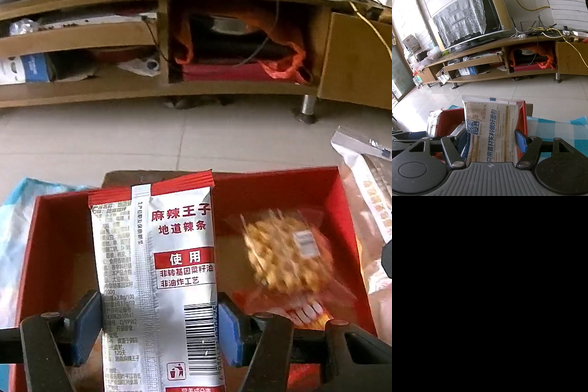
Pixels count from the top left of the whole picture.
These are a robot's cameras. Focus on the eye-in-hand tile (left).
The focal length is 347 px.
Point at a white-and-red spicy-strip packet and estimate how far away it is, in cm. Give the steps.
Position in the image: (160, 278)
Opposite edges: (99, 289), (215, 283)
Size in the image = √((215 − 99)² + (289 − 283)²) = 116 px
Physical size ≈ 5.1 cm
Depth = focal length × physical size ÷ size in the image = 347 × 5.1 ÷ 116 = 15.3 cm
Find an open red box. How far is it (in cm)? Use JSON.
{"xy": [275, 180], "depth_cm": 29.6}
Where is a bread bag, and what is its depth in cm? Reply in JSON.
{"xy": [381, 205], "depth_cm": 12.9}
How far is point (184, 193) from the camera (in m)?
0.153
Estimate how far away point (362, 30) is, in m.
0.619
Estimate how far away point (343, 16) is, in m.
0.612
